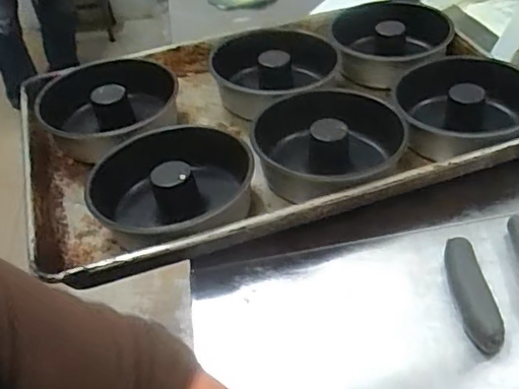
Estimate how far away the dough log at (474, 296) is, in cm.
54.2
